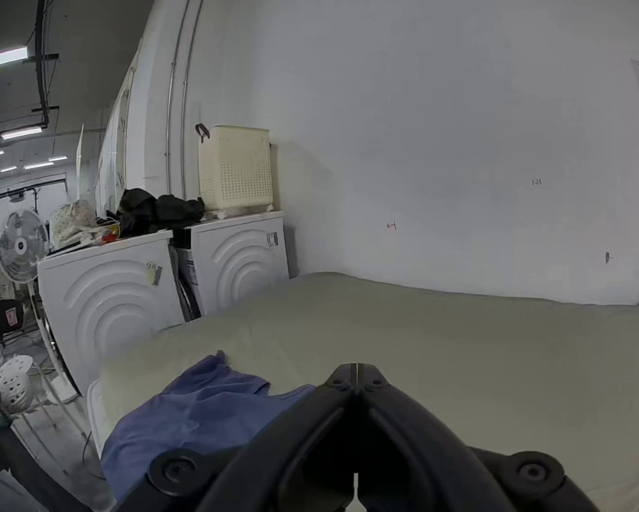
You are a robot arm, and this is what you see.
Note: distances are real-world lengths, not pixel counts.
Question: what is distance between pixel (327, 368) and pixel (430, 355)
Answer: I'd say 0.256m.

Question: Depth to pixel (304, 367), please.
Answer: Looks like 0.583m.

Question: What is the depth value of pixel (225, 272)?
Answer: Looks like 1.141m.

